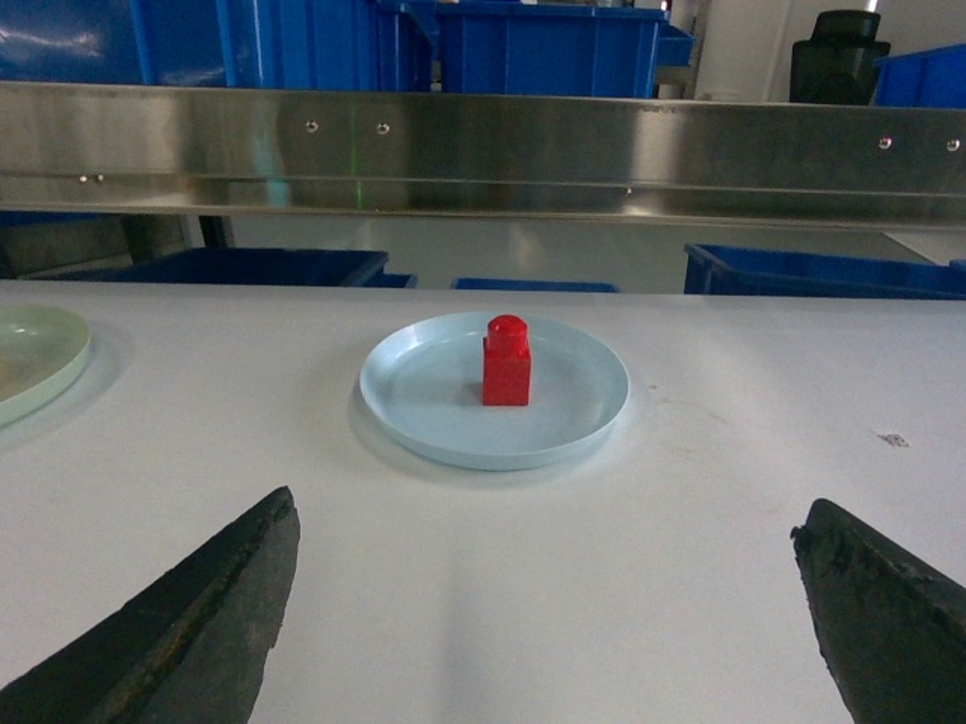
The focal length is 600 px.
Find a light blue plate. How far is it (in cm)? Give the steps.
Position in the image: (420, 380)
Edge pixels: (361, 391), (628, 391)
Size in the image = 628 - 361 = 267 px
Physical size ≈ 17.6 cm
Depth = focal length · physical size / size in the image = 600 · 17.6 / 267 = 39.6 cm
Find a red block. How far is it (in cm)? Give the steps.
Position in the image: (507, 365)
Edge pixels: (507, 315), (507, 404)
Size in the image = 404 - 315 = 89 px
Physical size ≈ 5.9 cm
Depth = focal length · physical size / size in the image = 600 · 5.9 / 89 = 39.8 cm
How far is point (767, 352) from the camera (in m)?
0.498
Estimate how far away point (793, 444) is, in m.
0.386
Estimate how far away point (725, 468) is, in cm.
36.3
